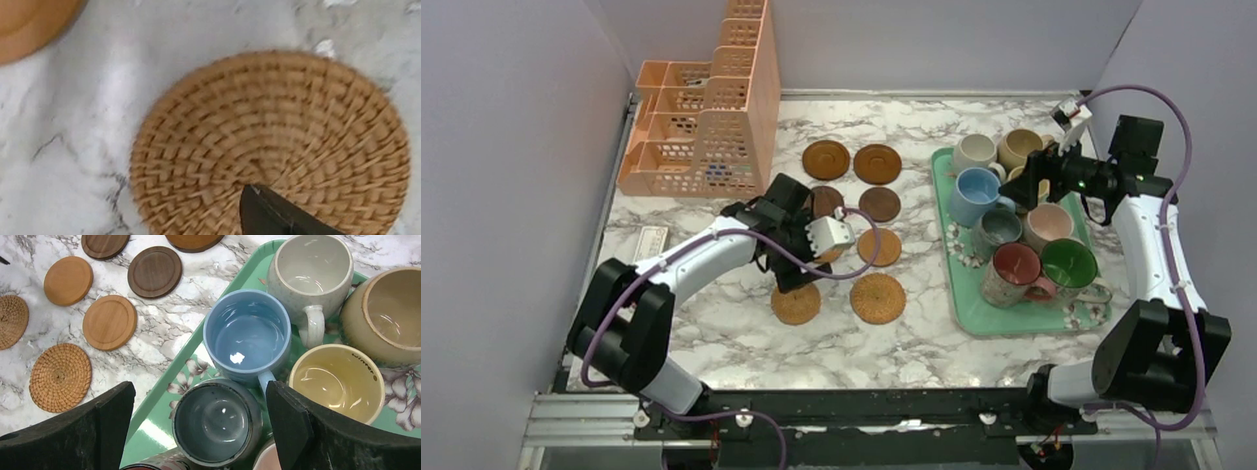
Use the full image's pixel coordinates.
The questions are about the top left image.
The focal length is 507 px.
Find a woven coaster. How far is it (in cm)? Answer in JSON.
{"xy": [273, 160], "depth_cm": 18.0}
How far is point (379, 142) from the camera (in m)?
0.173
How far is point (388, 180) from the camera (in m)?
0.179
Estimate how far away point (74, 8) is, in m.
0.164
